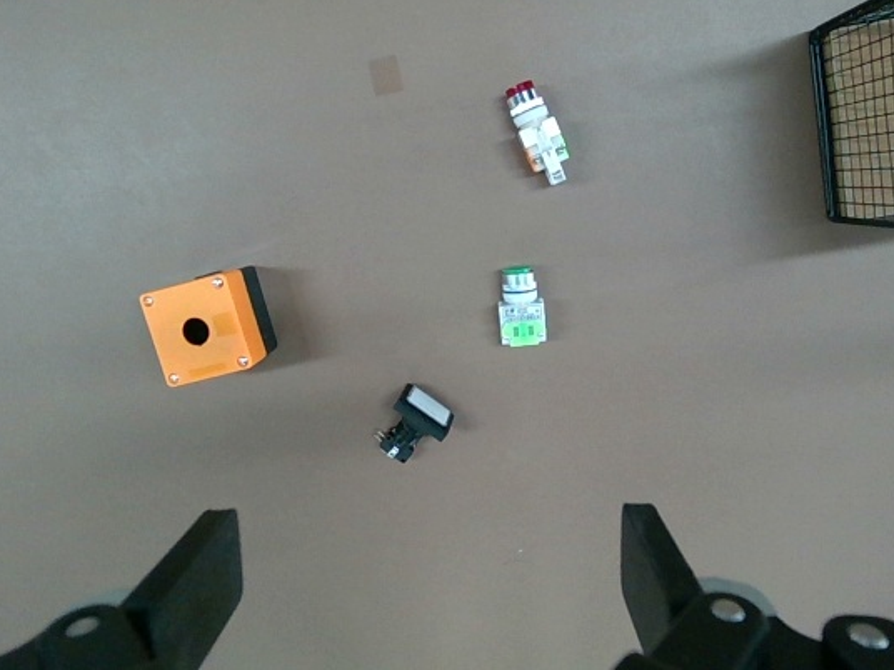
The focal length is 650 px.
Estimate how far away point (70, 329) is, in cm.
56.4
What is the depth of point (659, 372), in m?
0.559
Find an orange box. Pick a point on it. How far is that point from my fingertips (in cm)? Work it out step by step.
Where the fingertips would meet: pixel (435, 521), depth ≈ 16.4 cm
Orange box: pixel (209, 324), depth ≈ 49.6 cm
Ahead = object depth - fingertip depth = 49.6 - 16.4 = 33.2 cm
Right of the fingertips ≈ -19.5 cm
Down from the fingertips ≈ -2.6 cm
Distance = √(ahead² + right² + down²) = √(33.2² + (-19.5)² + (-2.6)²) = 38.6 cm
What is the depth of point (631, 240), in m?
0.544
